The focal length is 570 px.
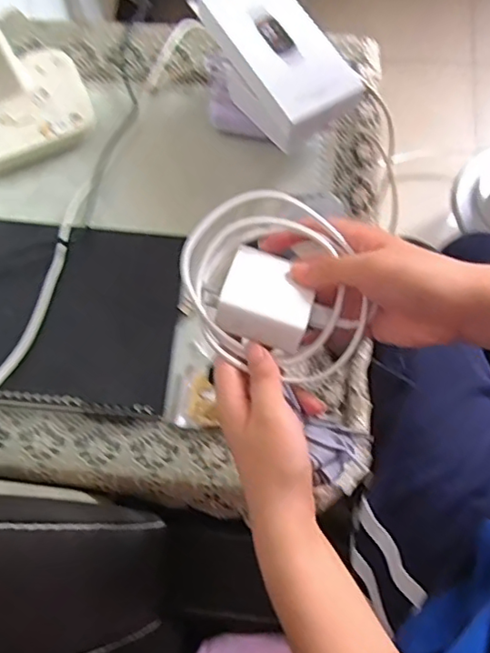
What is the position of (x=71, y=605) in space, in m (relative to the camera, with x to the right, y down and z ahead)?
(-0.129, 0.207, 0.407)

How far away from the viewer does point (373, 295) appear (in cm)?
34.5

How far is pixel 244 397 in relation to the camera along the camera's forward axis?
0.342m

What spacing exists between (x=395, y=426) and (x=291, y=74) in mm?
322

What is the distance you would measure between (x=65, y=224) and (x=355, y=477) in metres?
0.369

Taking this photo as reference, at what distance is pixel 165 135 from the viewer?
60.9 cm

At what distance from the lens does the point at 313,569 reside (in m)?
0.304

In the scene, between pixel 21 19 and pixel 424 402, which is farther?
pixel 21 19

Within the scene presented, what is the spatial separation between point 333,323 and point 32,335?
0.990 feet

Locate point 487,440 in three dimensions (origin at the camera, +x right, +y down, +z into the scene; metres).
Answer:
(0.211, 0.100, 0.486)

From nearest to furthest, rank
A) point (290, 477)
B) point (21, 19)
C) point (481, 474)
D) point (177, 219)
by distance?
point (290, 477) → point (481, 474) → point (177, 219) → point (21, 19)

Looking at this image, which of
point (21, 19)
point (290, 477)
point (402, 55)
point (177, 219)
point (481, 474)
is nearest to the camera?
point (290, 477)

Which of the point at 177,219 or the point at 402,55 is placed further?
the point at 402,55

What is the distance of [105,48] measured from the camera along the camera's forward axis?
0.650 metres

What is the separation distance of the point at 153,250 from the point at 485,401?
340 millimetres

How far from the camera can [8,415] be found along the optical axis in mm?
522

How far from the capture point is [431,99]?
1149mm

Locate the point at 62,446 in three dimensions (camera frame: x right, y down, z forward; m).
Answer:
(-0.167, 0.110, 0.513)

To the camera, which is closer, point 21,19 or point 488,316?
point 488,316

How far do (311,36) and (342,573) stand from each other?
0.453m

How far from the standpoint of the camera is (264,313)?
34.7cm

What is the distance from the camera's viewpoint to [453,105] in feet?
3.804

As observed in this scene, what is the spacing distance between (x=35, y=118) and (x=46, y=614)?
468mm
